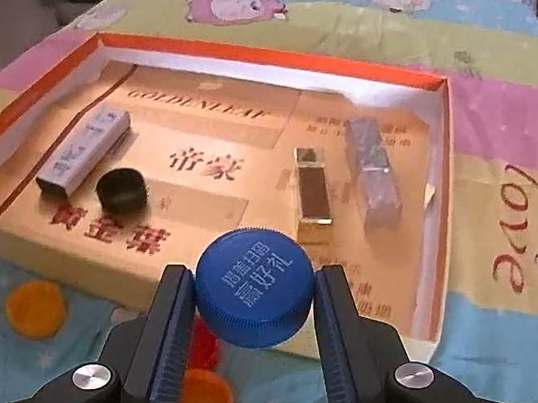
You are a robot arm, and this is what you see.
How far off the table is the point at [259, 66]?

about 1.8 centimeters

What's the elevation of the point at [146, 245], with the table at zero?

about 0.0 centimeters

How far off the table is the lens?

about 20.6 centimeters

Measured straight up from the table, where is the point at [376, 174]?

about 2.3 centimeters

